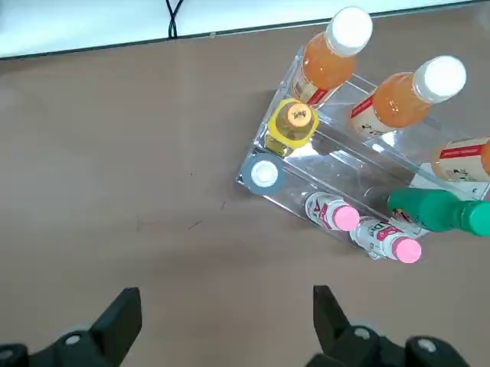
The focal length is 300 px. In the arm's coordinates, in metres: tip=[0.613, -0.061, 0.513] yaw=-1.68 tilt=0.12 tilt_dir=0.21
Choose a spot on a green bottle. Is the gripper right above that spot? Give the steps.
Green bottle: at (438, 210)
Going straight down, the gripper lands at: (251, 208)
Gap right in the image ≈ 0.272 m
Gap up in the image ≈ 0.015 m
Image right, in the arm's axes = (cos(yaw), sin(yaw)) = (cos(-1.68), sin(-1.68)) = (-0.109, -0.994)
Image up, in the arm's axes = (-sin(yaw), cos(yaw)) = (0.994, -0.109)
Move = gap right × image right + gap up × image up = 0.272 × (-0.109, -0.994) + 0.015 × (0.994, -0.109) = (-0.015, -0.272) m
New position = tip + move = (0.613, -0.061) + (-0.015, -0.272) = (0.598, -0.333) m
Length of the move = √((-0.015)² + (-0.272)²) = 0.272 m
Lined up (within 0.02 m)? 0.272 ≥ 0.02, so no
